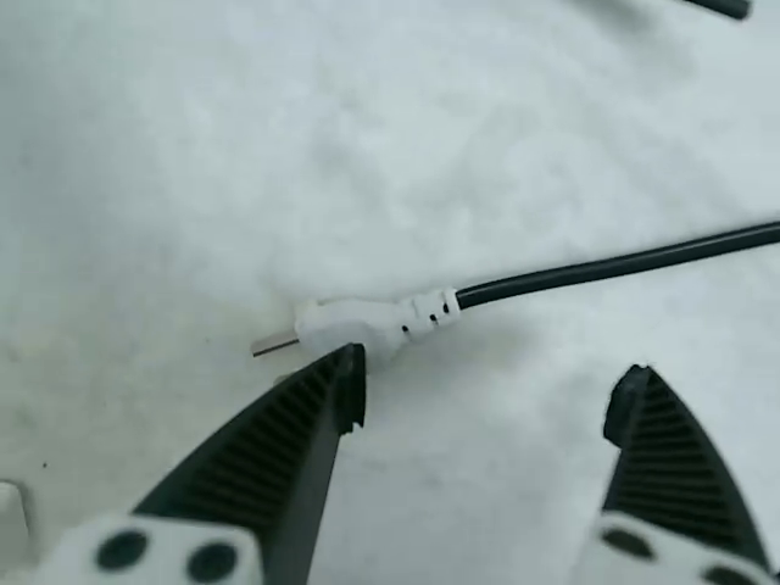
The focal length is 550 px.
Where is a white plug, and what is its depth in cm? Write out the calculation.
Position in the image: (383, 328)
Edges: (298, 340), (443, 326)
Apparent size = √((443 − 298)² + (340 − 326)²) = 146 px
Physical size ≈ 4.0 cm
Depth = focal length × physical size / apparent size = 550 × 4.0 / 146 = 15.1 cm
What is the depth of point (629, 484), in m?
0.087
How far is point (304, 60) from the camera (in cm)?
11.9
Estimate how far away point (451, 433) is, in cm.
16.6
